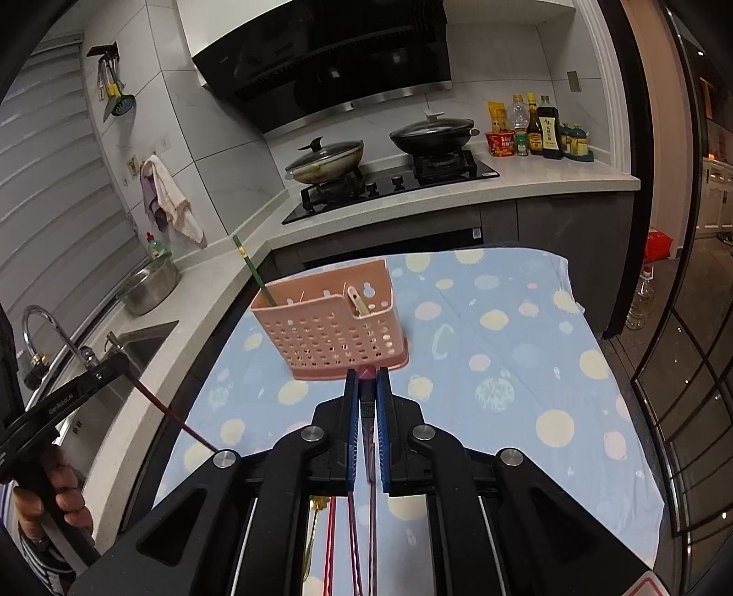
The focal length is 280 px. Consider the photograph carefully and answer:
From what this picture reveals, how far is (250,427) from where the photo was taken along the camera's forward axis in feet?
1.247

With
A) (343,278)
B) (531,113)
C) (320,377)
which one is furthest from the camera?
(531,113)

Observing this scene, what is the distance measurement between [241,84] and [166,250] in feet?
2.384

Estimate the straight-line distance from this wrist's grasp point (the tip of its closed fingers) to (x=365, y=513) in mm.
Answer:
220

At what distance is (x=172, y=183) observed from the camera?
2.416 ft

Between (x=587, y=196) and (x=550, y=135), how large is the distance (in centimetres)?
33.7

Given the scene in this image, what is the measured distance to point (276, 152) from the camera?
3.990ft

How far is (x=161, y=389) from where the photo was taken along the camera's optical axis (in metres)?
0.422

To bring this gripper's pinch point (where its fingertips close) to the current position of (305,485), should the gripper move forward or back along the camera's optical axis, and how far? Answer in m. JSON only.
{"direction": "back", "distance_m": 0.070}

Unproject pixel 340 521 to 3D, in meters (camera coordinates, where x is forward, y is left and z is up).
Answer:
(0.246, 0.030, -0.232)

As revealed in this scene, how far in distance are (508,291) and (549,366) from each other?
172 millimetres

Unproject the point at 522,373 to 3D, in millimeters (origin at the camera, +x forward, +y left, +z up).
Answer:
(327, -201, -85)

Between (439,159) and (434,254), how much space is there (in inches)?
22.39

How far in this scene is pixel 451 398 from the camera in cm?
33.5

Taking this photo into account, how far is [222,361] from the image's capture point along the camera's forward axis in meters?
0.524

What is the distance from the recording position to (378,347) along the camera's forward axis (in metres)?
0.381

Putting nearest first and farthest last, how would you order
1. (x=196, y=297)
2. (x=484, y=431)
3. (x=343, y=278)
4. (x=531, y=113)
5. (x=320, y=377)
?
(x=484, y=431) → (x=343, y=278) → (x=320, y=377) → (x=196, y=297) → (x=531, y=113)

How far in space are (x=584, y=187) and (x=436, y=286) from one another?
64.4 centimetres

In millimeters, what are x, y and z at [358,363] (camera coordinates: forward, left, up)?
(396, 14, -77)

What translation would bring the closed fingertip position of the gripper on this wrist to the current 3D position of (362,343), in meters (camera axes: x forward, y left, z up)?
(0.247, 0.009, -0.010)

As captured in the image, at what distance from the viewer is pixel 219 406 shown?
0.427 meters

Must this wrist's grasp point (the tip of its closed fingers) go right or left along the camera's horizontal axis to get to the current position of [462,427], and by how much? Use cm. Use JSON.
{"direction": "right", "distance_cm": 10.9}

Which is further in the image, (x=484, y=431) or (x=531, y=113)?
(x=531, y=113)

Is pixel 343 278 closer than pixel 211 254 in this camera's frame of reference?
Yes

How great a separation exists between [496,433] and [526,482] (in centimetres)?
27.2

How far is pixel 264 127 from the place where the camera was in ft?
3.465
